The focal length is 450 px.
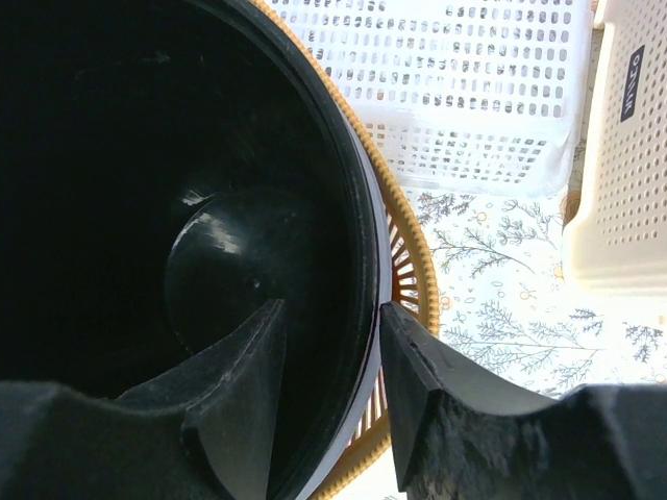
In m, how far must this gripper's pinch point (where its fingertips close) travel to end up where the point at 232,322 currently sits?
0.14

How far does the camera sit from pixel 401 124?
0.39 meters

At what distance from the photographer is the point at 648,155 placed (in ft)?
1.11

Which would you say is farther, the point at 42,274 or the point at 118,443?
the point at 42,274

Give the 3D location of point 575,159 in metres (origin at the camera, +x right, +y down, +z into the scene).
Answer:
(0.239, -0.089, 0.444)

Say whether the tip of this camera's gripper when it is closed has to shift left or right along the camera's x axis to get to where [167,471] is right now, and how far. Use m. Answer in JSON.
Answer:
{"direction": "left", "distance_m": 0.019}

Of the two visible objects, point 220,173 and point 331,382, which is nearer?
point 331,382

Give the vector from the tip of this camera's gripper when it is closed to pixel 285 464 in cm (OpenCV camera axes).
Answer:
(-1.5, 5.2, 0.0)

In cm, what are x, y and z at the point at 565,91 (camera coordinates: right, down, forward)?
(18.8, -12.9, 36.4)

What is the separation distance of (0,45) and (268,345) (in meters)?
0.19

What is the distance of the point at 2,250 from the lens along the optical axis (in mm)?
248

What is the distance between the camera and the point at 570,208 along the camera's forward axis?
45.3 cm

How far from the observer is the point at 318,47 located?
0.39 m

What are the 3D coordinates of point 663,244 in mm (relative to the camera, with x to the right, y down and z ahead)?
(234, -4, 317)

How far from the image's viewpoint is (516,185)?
0.45m

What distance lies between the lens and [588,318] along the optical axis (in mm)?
442

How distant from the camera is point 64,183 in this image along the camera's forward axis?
0.839 ft

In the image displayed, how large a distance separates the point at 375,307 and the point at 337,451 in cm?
5.0

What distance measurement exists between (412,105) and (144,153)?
0.22 m

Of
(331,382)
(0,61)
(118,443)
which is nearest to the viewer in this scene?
(118,443)

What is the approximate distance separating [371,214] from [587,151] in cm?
36.8

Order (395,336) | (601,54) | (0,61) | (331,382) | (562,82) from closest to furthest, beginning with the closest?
(395,336)
(331,382)
(0,61)
(562,82)
(601,54)

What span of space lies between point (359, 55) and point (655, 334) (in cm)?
38.6

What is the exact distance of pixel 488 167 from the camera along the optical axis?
42.5 centimetres

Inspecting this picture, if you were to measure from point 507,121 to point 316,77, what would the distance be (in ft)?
0.87

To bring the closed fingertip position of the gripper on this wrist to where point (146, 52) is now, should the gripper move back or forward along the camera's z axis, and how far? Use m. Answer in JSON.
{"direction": "forward", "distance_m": 0.056}

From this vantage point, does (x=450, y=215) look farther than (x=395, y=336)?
Yes
